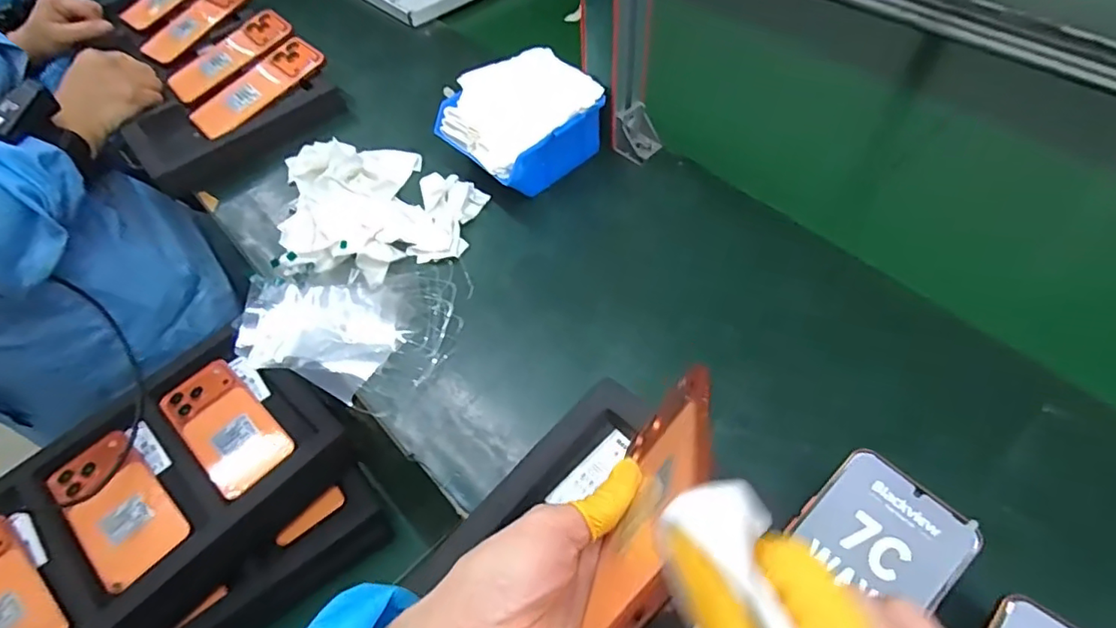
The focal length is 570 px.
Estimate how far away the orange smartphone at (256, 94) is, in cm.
67.4
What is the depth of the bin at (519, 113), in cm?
58.0
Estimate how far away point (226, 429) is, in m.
0.59
